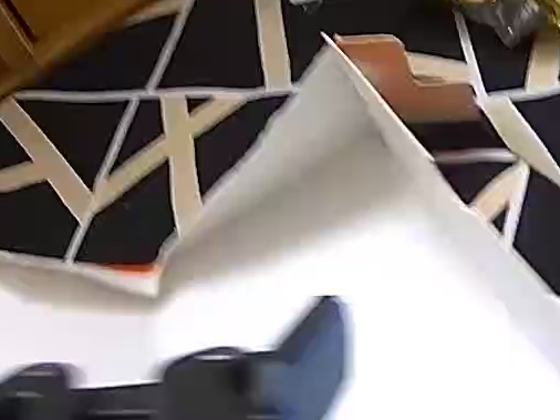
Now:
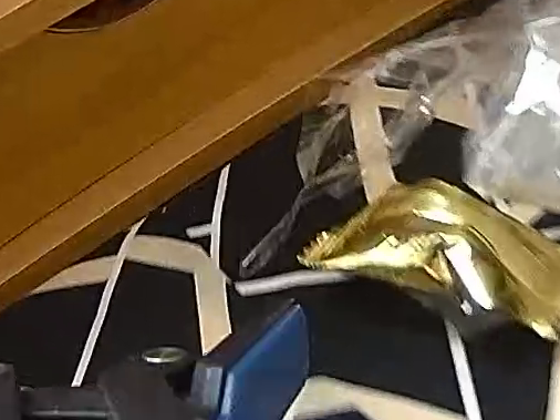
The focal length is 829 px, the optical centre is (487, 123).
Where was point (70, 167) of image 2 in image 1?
out of view
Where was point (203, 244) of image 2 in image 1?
out of view
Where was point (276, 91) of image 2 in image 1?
out of view
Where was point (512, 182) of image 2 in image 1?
out of view
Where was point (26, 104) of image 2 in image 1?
out of view
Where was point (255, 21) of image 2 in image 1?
out of view
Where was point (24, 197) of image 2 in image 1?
out of view
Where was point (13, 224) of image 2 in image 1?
out of view
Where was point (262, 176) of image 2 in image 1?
out of view
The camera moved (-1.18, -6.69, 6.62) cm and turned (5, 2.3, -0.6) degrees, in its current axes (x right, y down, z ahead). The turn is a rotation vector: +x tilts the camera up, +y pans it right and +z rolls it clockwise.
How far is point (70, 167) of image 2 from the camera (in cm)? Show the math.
Match in image 1: out of view, so can't triangulate
Depth ~ 24.6 cm
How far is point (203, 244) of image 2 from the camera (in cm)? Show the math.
Match in image 1: out of view, so can't triangulate
Depth ~ 23.7 cm
